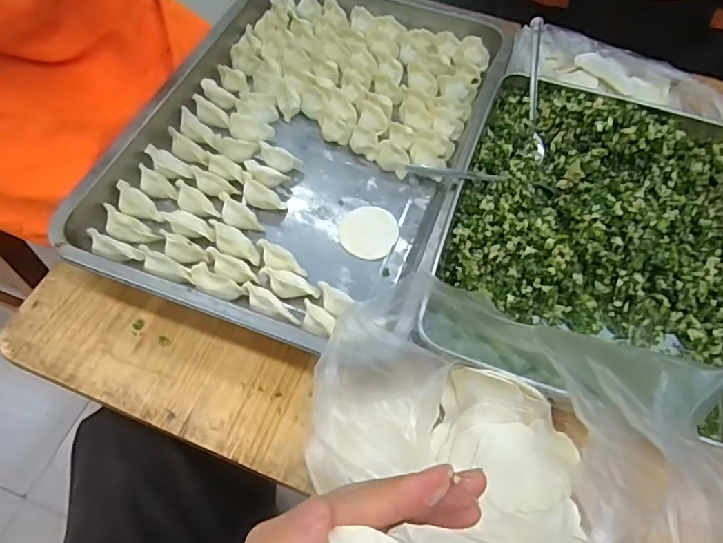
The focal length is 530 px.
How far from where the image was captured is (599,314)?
484mm

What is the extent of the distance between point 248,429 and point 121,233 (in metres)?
0.218

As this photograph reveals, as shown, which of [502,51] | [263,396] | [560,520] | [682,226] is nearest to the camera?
[560,520]

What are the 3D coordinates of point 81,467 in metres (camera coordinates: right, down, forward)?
(-0.252, 0.176, 0.479)

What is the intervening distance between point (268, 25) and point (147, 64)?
151 millimetres

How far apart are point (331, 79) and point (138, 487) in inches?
18.33

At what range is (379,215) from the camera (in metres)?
0.530

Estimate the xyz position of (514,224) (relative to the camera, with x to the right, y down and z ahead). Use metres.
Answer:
(0.143, -0.044, 0.497)

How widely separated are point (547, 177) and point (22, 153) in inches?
21.60

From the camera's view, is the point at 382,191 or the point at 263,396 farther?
the point at 382,191

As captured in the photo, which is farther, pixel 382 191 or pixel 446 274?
pixel 382 191

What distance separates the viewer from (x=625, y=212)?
480mm

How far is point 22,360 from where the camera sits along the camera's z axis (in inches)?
17.86

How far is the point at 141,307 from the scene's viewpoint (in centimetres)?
48.3

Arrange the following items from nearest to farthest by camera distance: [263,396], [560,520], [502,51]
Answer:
[560,520] < [263,396] < [502,51]

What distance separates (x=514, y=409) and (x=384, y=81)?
0.395m

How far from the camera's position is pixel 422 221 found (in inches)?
20.76

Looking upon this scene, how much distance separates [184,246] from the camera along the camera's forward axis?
0.487 meters

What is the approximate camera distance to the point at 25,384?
928mm

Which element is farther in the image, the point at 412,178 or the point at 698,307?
the point at 412,178

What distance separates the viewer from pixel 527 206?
520 millimetres

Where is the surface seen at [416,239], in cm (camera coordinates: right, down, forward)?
(5.3, -3.1, 51.4)

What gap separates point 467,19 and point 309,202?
32.0cm
